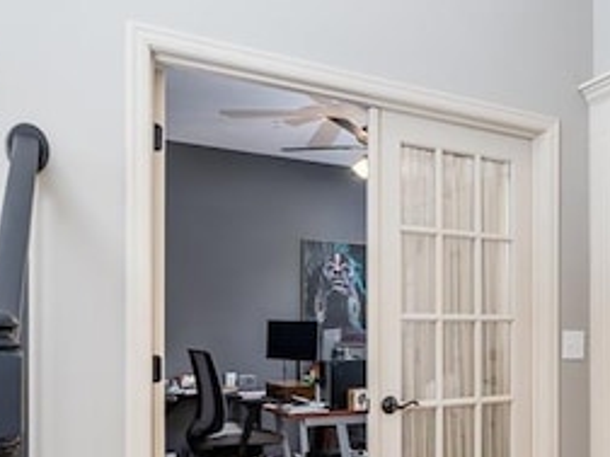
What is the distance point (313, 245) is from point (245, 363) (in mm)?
1343

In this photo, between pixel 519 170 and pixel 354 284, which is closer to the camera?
pixel 519 170

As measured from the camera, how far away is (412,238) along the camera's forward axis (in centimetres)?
256

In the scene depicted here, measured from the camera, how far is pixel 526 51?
2.78 meters

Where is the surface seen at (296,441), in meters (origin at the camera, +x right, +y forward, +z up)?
(-0.06, 5.85, -1.96)

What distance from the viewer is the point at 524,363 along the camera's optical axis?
2640 millimetres

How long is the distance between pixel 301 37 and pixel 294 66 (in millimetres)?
118

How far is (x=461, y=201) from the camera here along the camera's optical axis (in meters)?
2.66

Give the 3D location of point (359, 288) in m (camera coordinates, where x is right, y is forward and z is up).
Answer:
(0.58, 6.62, -0.63)

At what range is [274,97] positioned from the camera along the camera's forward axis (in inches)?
198

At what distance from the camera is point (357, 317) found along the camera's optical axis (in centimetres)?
654

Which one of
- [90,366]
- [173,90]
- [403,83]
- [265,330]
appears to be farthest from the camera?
[265,330]

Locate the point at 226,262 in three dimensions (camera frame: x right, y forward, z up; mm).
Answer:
(-679, 6296, -352)

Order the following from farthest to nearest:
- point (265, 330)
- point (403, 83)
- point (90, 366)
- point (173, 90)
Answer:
point (265, 330) → point (173, 90) → point (403, 83) → point (90, 366)

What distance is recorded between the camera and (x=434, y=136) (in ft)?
8.63

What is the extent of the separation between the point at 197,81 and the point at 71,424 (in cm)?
337

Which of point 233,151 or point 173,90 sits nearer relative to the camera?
point 173,90

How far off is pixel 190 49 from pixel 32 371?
1.08 meters

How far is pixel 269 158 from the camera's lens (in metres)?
6.61

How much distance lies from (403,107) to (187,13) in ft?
2.64

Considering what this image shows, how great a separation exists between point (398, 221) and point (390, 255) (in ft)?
0.44

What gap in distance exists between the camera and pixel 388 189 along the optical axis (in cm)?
253

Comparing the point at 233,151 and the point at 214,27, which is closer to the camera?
the point at 214,27
